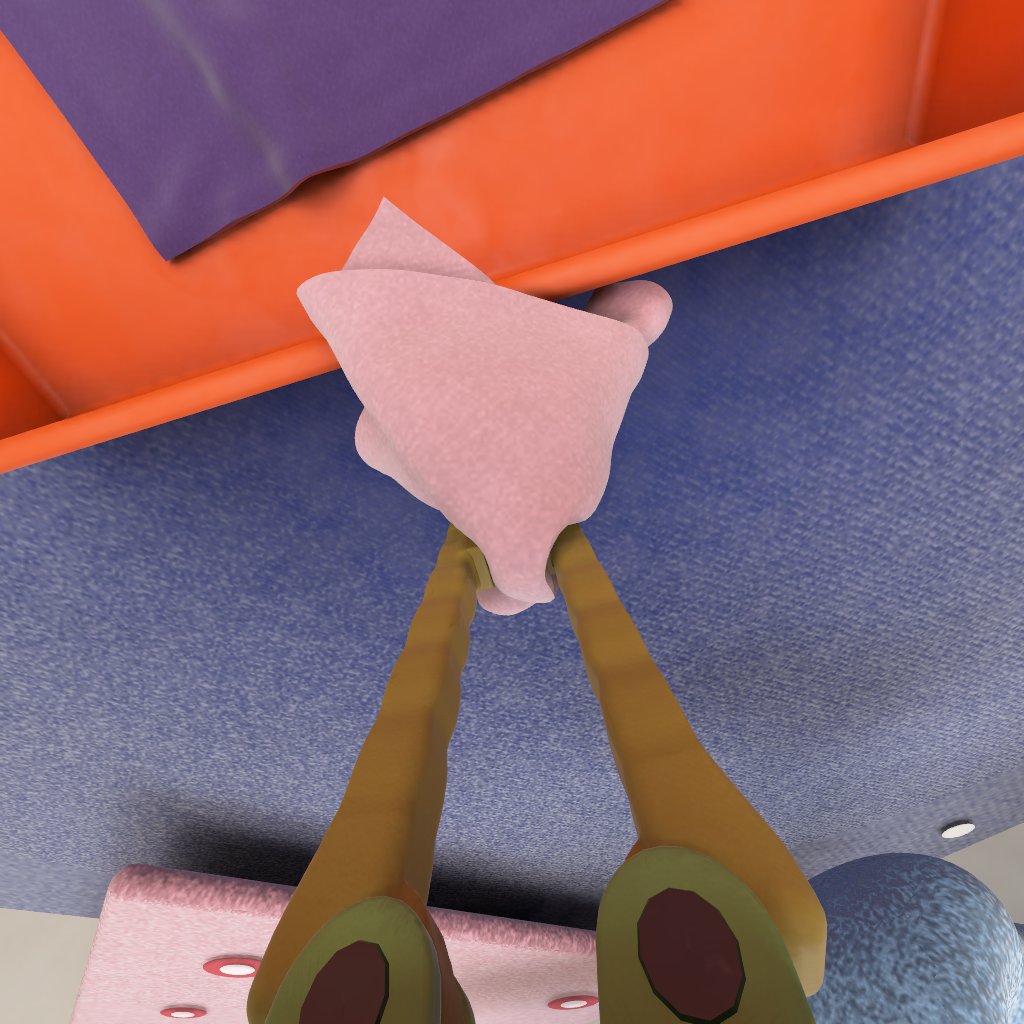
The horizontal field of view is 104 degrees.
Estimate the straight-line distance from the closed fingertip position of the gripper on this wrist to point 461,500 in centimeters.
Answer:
5.5

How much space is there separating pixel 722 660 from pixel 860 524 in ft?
0.689

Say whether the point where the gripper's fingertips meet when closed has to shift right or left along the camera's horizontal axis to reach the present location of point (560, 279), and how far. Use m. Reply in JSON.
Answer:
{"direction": "right", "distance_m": 0.019}

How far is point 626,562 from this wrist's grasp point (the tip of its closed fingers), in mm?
259

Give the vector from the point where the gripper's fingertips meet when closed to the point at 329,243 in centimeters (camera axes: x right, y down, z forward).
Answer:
(-11.5, -17.4, 7.7)

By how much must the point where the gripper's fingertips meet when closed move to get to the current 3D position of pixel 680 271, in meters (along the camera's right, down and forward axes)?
(0.118, -0.172, 0.103)

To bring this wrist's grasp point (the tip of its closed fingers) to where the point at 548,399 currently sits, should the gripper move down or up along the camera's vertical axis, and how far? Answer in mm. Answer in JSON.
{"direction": "up", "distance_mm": 41}

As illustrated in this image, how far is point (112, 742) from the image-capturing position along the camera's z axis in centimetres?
49.9

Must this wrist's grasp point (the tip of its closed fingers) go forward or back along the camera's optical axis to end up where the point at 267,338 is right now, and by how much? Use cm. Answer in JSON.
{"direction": "forward", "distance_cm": 10.1}

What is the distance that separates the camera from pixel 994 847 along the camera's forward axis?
1.057m

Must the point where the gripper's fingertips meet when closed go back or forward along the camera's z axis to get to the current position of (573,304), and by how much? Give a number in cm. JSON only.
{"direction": "forward", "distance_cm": 11.0}

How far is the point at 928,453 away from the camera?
0.357 metres

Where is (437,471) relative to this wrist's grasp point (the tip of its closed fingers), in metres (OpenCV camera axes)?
(-0.022, -0.017, -0.053)

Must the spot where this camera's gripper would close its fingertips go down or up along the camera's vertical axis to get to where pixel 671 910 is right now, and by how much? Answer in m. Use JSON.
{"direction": "down", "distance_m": 0.036}

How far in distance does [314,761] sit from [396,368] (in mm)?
612

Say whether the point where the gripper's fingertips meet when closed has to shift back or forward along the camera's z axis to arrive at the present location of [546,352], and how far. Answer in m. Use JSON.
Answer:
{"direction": "back", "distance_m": 0.034}

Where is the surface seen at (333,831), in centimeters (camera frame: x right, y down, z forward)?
(-2.7, 4.8, 5.9)

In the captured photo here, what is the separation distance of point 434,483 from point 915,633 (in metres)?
0.638

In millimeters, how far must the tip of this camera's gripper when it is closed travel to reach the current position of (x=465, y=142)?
227

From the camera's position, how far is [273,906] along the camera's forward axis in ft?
1.757
